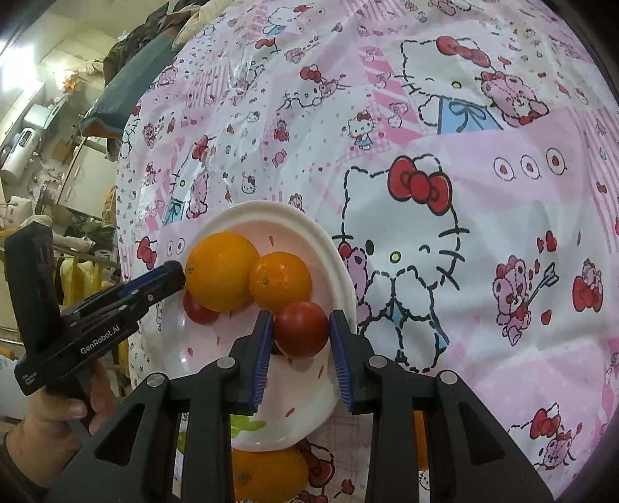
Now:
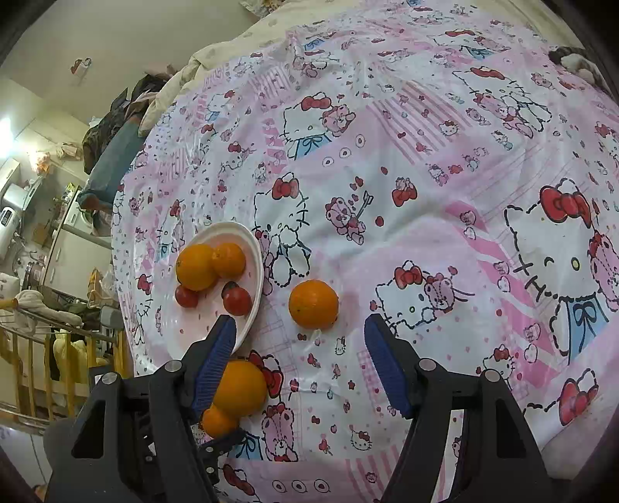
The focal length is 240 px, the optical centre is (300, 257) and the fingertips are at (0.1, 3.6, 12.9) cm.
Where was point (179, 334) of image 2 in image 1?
[187, 353]
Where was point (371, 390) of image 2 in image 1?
out of view
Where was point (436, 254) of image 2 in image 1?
[577, 398]
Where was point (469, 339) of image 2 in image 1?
out of view
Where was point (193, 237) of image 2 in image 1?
[220, 212]
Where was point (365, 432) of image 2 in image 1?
out of view
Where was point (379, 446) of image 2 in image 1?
out of view
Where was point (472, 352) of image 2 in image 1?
out of view
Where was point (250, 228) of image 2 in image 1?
[330, 232]
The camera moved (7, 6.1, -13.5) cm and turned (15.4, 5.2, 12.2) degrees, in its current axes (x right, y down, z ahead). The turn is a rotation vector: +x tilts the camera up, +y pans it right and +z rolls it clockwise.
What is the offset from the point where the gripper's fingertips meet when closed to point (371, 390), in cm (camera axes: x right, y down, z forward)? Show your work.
Same point in image 1: out of view, so can't triangulate
Depth ≈ 15.4 cm
Right of the camera ≈ 5.4 cm
Down from the camera ≈ 10.0 cm
From the fingertips = (right, down, depth) - fingertips = (5.4, 10.0, 15.4) - (0.1, 3.6, 12.9) = (5.3, 6.4, 2.5) cm
Would closing now pinch that exact spot? no
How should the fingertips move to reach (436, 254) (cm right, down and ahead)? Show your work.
Same point in image 1: (577, 398)
Lens distortion: too large to triangulate
Depth ≈ 16.8 cm
Right of the camera ≈ 10.9 cm
Down from the camera ≈ -0.3 cm
From the fingertips = (right, down, depth) - fingertips = (10.9, -0.3, 16.8) - (0.1, 3.6, 12.9) = (10.8, -3.9, 3.9) cm
Would closing now pinch that exact spot? no
